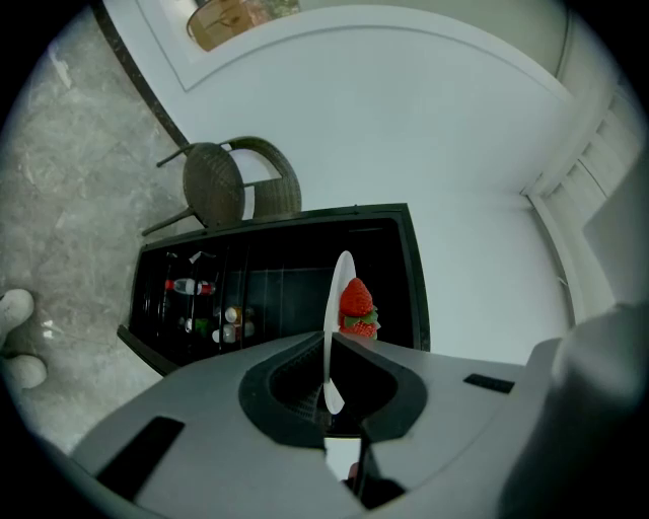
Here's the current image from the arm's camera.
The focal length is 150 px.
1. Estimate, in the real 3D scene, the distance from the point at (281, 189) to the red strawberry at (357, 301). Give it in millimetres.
About 837 mm, straight-line.
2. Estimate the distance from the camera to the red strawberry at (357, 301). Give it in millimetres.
Looks like 134 mm.
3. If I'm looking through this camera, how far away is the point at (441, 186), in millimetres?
Roughly 861 mm.
